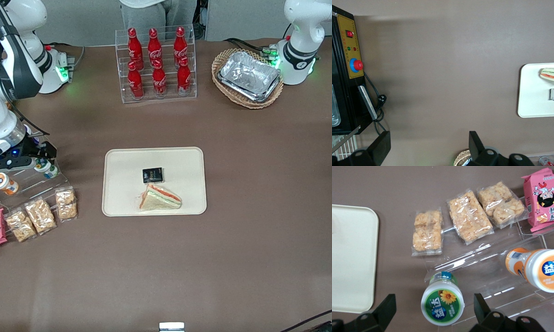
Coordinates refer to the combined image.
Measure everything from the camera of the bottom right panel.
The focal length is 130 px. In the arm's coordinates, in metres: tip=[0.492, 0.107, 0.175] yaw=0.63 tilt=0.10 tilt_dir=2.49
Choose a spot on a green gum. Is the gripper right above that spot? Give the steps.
Green gum: at (443, 302)
Where the gripper would land: (436, 291)
Error right in the image ≈ 0.007 m
Error up in the image ≈ -0.014 m
Image right, in the arm's axes = (cos(yaw), sin(yaw)) = (cos(0.63), sin(0.63)) = (0.808, 0.589)
Image up, in the arm's axes = (-sin(yaw), cos(yaw)) = (-0.589, 0.808)
Move = error right × image right + error up × image up = 0.007 × (0.808, 0.589) + (-0.014) × (-0.589, 0.808) = (0.014, -0.007) m
New position = tip + move = (0.492, 0.107) + (0.014, -0.007) = (0.506, 0.100) m
Length of the move = √(0.014² + (-0.007)²) = 0.016 m
Lined up (within 0.02 m)? 0.016 < 0.02, so yes
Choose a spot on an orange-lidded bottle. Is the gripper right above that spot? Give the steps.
Orange-lidded bottle: at (533, 268)
Where the gripper would land: (436, 291)
Error right in the image ≈ 0.120 m
Error up in the image ≈ 0.026 m
Image right, in the arm's axes = (cos(yaw), sin(yaw)) = (cos(0.63), sin(0.63)) = (0.808, 0.589)
Image up, in the arm's axes = (-sin(yaw), cos(yaw)) = (-0.589, 0.808)
Move = error right × image right + error up × image up = 0.120 × (0.808, 0.589) + 0.026 × (-0.589, 0.808) = (0.082, 0.092) m
New position = tip + move = (0.492, 0.107) + (0.082, 0.092) = (0.574, 0.199) m
Length of the move = √(0.082² + 0.092²) = 0.123 m
Lined up (within 0.02 m)? 0.123 ≥ 0.02, so no
